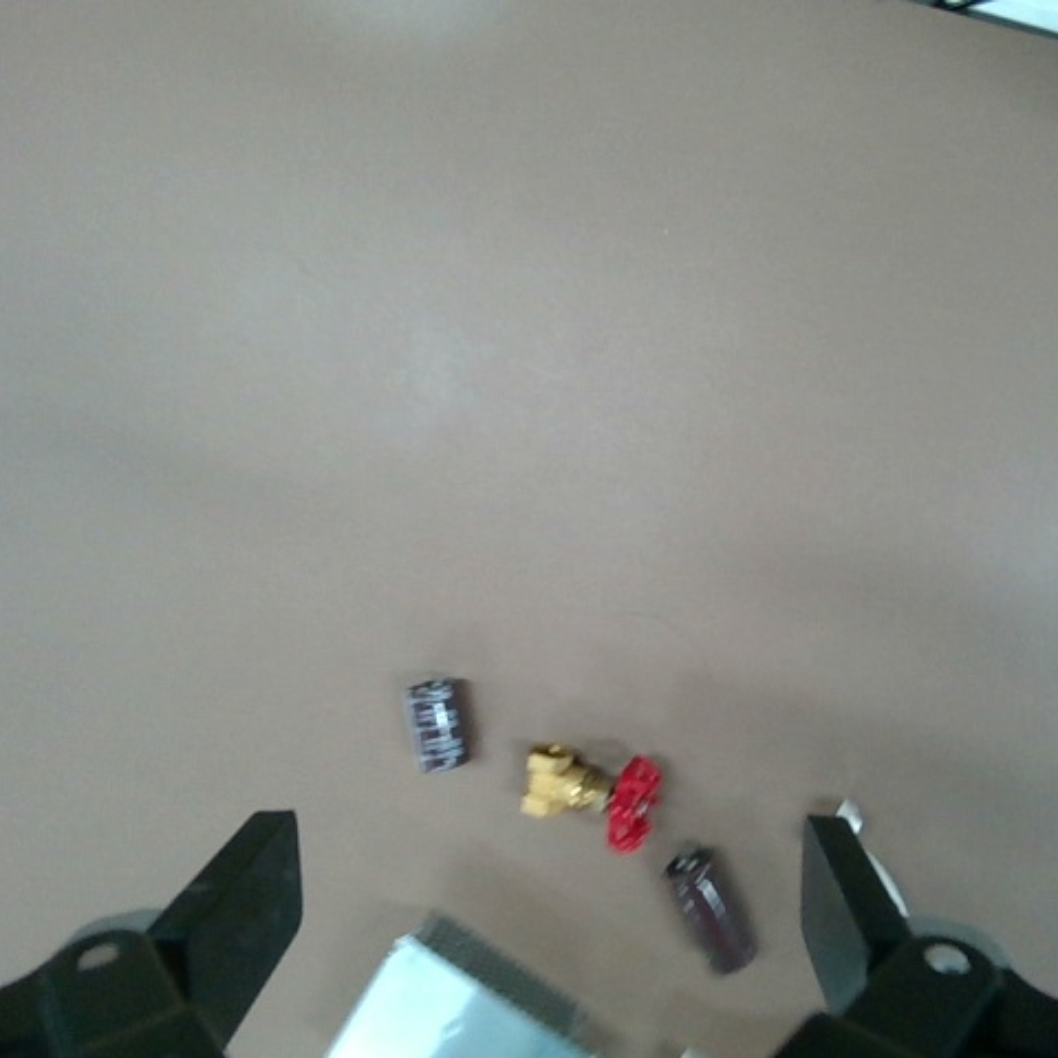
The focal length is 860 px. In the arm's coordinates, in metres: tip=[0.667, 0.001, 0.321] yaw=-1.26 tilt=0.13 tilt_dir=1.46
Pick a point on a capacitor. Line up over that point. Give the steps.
Capacitor: at (437, 726)
Where the gripper would land: (652, 627)
Error right in the image ≈ -0.120 m
Error up in the image ≈ -0.052 m
Image right, in the arm's axes = (cos(yaw), sin(yaw)) = (cos(-1.26), sin(-1.26)) = (0.306, -0.952)
Image up, in the arm's axes = (-sin(yaw), cos(yaw)) = (0.952, 0.306)
Move = error right × image right + error up × image up = -0.120 × (0.306, -0.952) + (-0.052) × (0.952, 0.306) = (-0.086, 0.098) m
Goal = tip + move = (0.667, 0.001) + (-0.086, 0.098) = (0.581, 0.099) m
Length of the move = √((-0.086)² + 0.098²) = 0.130 m
Lined up to begin with (within 0.02 m)? 0.130 ≥ 0.02, so no
